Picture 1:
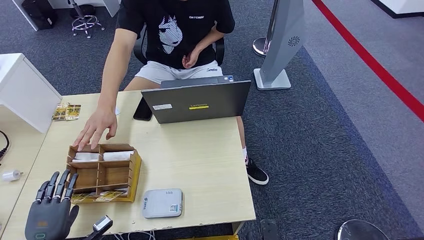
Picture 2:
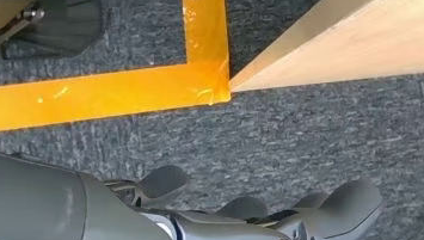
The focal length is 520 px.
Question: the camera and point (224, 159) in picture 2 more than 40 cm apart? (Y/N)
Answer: Y.

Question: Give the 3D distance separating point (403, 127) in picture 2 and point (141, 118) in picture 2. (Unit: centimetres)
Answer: 43.4

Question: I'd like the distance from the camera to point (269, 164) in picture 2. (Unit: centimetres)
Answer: 84.4

